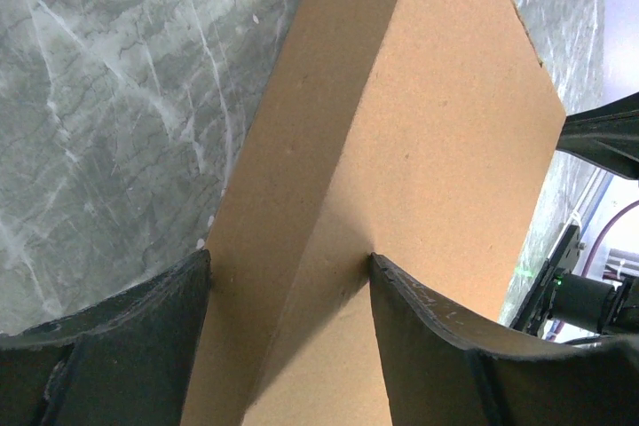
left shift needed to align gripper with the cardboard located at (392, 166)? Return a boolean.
false
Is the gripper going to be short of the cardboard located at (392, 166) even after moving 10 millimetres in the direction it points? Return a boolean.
true
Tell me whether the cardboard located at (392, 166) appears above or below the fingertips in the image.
above
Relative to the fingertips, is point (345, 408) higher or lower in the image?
lower
